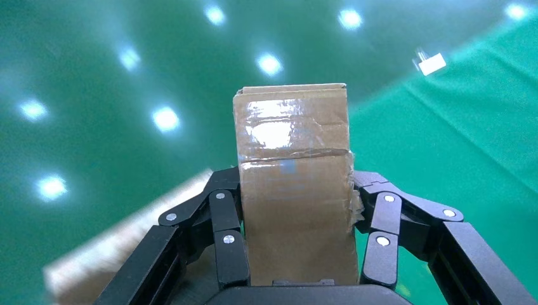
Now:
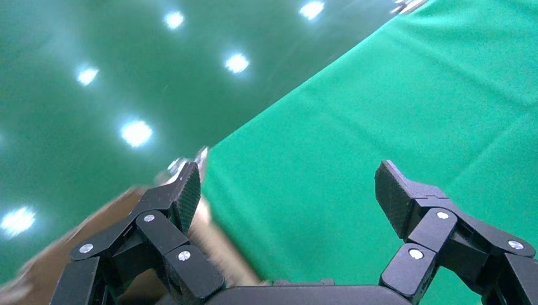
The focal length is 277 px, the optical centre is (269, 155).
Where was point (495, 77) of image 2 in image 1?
[491, 142]
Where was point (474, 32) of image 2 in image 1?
[481, 98]
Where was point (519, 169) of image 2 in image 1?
[493, 224]
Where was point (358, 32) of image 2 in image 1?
[381, 85]
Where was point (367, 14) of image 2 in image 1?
[391, 69]
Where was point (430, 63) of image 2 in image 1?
[437, 122]
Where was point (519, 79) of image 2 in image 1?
[511, 147]
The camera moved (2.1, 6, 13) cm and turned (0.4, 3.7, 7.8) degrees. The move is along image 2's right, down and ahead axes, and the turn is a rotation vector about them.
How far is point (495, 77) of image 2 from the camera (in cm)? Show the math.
Match in image 1: (491, 142)
Lens distortion: small
Without the rotation = (491, 142) rotated by (-0.4, -3.7, -7.8) degrees = (460, 117)
Shift in y = 117 − 77 = 40 px
Pixels from centre = 117 − 155 = -38 px
Depth = (focal length × move down − pixels from centre × move ahead) / shift = (277 × 6 − (-38) × 13) / 40 = (1662 − (-494)) / 40 = 2156 / 40 = 53.9 cm
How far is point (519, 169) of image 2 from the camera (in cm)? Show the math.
Match in image 1: (493, 224)
Lens distortion: small
Without the rotation = (493, 224) rotated by (-0.4, -3.7, -7.8) degrees = (472, 194)
Shift in x = 472 − 519 = -47 px
Pixels from centre = 472 − 269 = 203 px
Depth = (focal length × move right − pixels from centre × move ahead) / shift = (277 × 2.1 − 203 × 13) / (-47) = (581.7 − 2639) / (-47) = -2057.3 / (-47) = 43.8 cm
